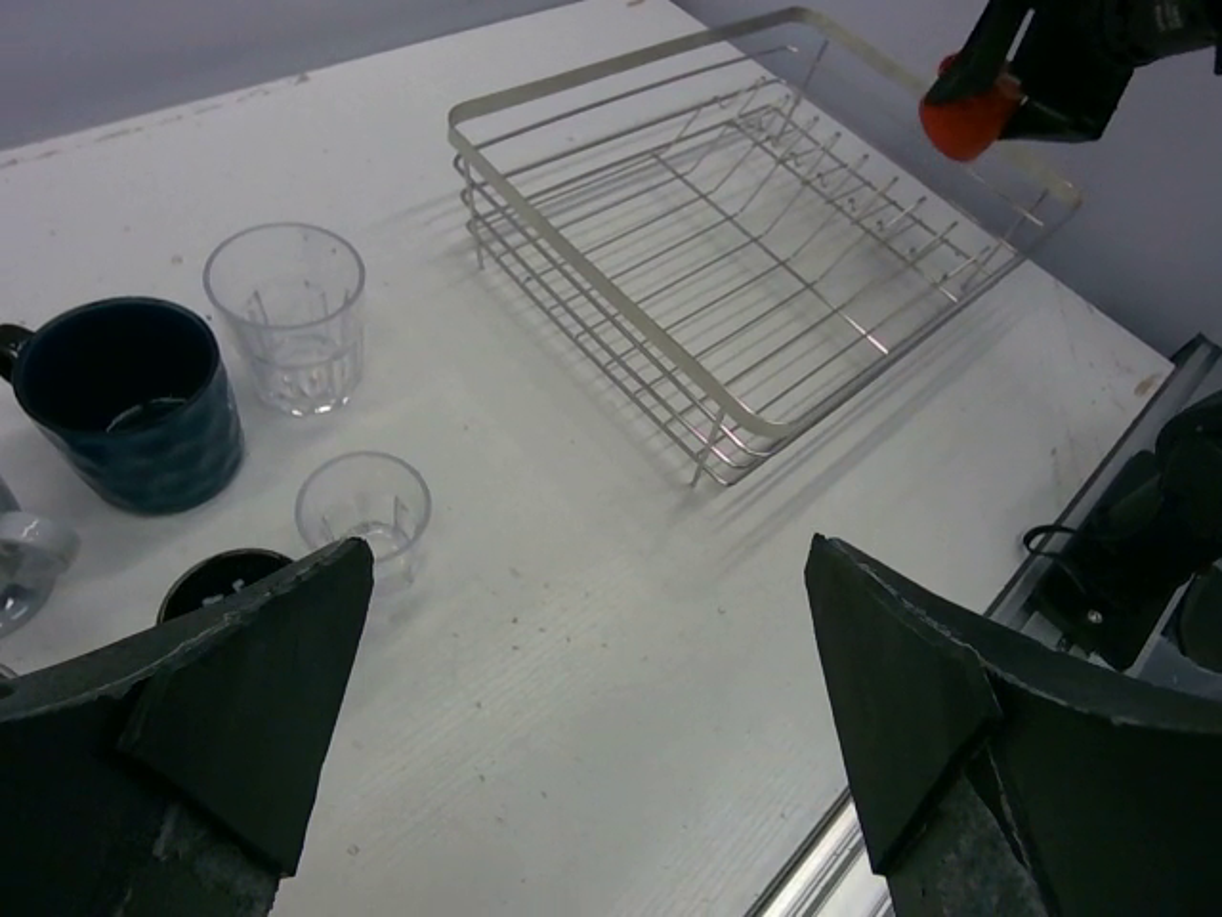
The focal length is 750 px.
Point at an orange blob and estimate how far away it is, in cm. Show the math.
Pixel: (965, 111)
Edge pixels: (966, 98), (975, 157)
Apparent size = sqrt((975 - 966)^2 + (157 - 98)^2) = 60 px
Real size ≈ 4.4 cm
Depth = focal length * real size / apparent size = 750 * 4.4 / 60 = 55.0 cm
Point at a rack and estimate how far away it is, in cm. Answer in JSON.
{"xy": [745, 249], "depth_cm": 63.4}
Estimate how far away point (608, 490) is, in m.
0.48
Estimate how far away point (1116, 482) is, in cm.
56.9
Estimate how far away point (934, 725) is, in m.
0.10
